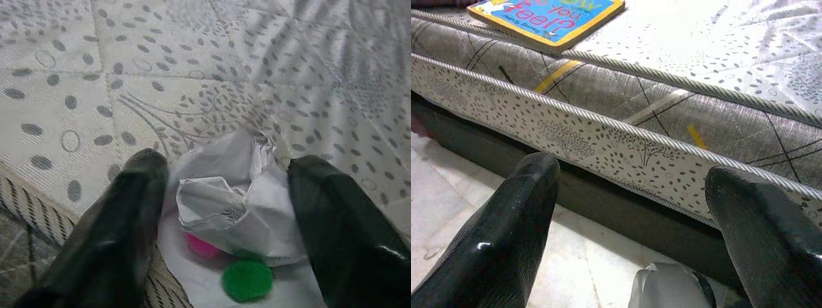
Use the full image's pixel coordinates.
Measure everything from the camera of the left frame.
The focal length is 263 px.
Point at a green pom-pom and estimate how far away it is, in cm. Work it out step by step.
Pixel: (247, 280)
Endpoints: (221, 281), (272, 281)
Size in the image = 272 − 221 = 51 px
Real size ≈ 1.8 cm
Depth = focal length × real size / size in the image = 263 × 1.8 / 51 = 9.3 cm
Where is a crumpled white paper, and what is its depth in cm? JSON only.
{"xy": [238, 200], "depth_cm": 8.6}
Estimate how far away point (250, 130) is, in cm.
15.5
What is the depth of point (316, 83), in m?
0.213
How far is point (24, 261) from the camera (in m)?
0.091
